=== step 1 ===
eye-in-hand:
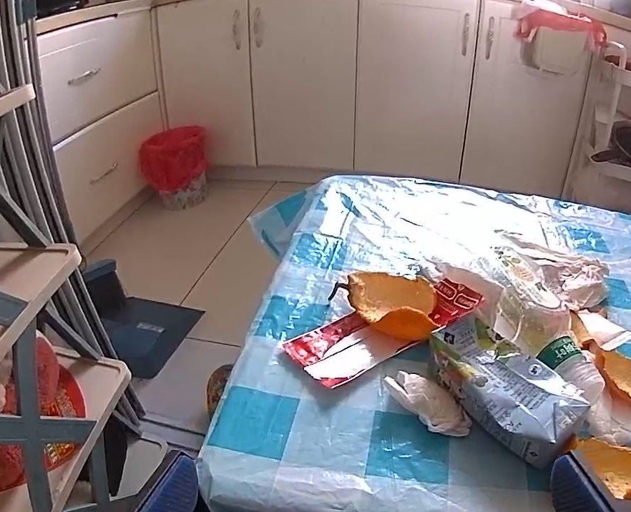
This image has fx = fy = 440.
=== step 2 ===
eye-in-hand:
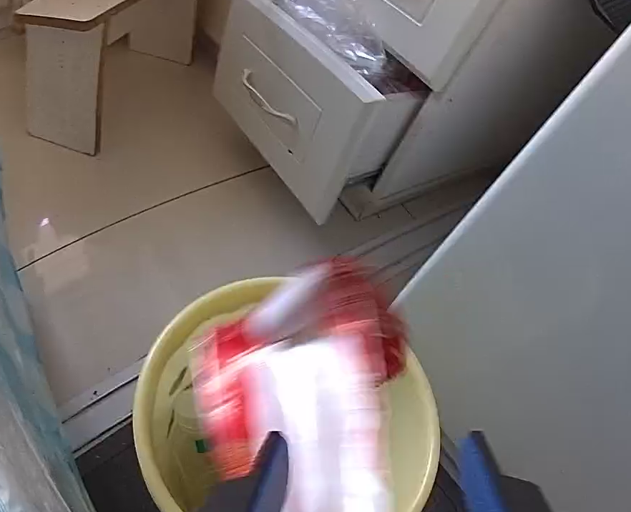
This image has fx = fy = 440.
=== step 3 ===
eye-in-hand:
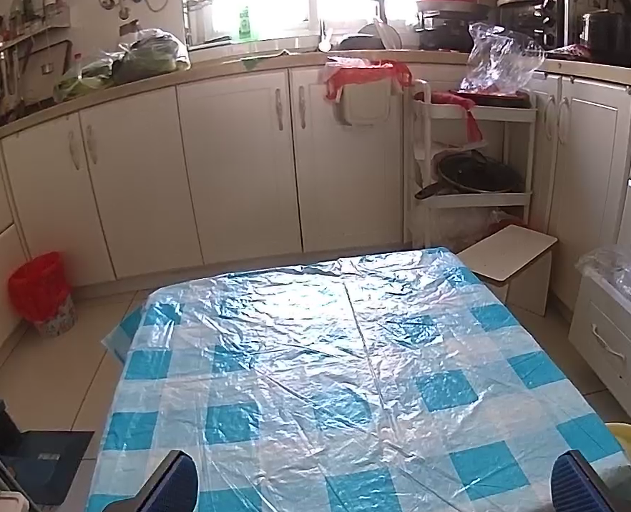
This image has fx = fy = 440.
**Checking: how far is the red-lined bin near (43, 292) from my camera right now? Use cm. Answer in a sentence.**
The distance between the lens and the red-lined bin near (43, 292) is 132.7 centimetres.

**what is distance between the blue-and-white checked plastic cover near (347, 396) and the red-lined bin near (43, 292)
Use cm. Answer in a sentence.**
A string stretched from the blue-and-white checked plastic cover near (347, 396) to the red-lined bin near (43, 292) would measure 133.7 centimetres.

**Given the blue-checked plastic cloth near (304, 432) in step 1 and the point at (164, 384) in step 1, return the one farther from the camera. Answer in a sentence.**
As for the blue-checked plastic cloth near (304, 432) in step 1 and the point at (164, 384) in step 1, the farther away is the point at (164, 384) in step 1.

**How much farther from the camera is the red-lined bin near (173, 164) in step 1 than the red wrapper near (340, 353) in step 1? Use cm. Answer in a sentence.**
The camera's distance to the red-lined bin near (173, 164) in step 1 is greater than its distance to the red wrapper near (340, 353) in step 1 by 108.1 centimetres.

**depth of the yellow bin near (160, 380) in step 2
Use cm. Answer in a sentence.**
In camera coordinates, the yellow bin near (160, 380) in step 2 has a depth of 28.9 centimetres.

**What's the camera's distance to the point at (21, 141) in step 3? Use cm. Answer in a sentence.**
The camera sees the point at (21, 141) in step 3 at a depth of 131.2 centimetres.

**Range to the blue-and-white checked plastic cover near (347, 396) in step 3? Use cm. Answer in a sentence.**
The depth of the blue-and-white checked plastic cover near (347, 396) in step 3 is 42.5 centimetres.

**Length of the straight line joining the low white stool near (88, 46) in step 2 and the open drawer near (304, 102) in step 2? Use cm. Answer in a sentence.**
Measured point to point, the low white stool near (88, 46) in step 2 and the open drawer near (304, 102) in step 2 are 34.1 centimetres apart.

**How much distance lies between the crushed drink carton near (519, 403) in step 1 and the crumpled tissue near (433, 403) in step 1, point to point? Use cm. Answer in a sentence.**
In the real scene, the crushed drink carton near (519, 403) in step 1 and the crumpled tissue near (433, 403) in step 1 are separated by 6.1 centimetres, point to point.

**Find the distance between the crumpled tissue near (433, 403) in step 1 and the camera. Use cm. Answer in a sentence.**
The image puts the crumpled tissue near (433, 403) in step 1 at a depth of 28.7 centimetres.

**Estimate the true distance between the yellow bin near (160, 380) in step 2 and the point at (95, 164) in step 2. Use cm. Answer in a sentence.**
distance from the yellow bin near (160, 380) in step 2 to the point at (95, 164) in step 2 is roughly 52.6 centimetres

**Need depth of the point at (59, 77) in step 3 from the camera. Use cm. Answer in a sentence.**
The depth of the point at (59, 77) in step 3 is 155.6 centimetres.

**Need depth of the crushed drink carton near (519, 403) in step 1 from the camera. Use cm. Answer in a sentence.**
Looking through the camera, the crushed drink carton near (519, 403) in step 1 is about 25.9 centimetres away.

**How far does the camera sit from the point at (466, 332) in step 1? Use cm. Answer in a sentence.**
Judging by eye, the point at (466, 332) in step 1 is 31.4 centimetres from the camera.

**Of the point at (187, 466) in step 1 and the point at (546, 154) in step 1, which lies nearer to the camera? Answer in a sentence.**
Checking the point at (187, 466) in step 1 against the point at (546, 154) in step 1, the one with less depth is the point at (187, 466) in step 1.

